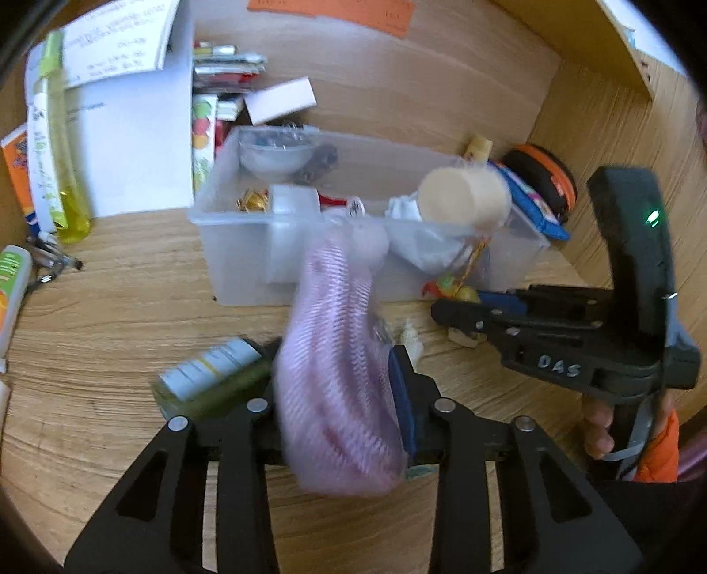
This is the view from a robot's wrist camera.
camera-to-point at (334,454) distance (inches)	2.5
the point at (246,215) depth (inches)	4.7
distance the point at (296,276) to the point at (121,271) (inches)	5.9
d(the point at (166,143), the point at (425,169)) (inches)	10.8
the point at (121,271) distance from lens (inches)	6.2
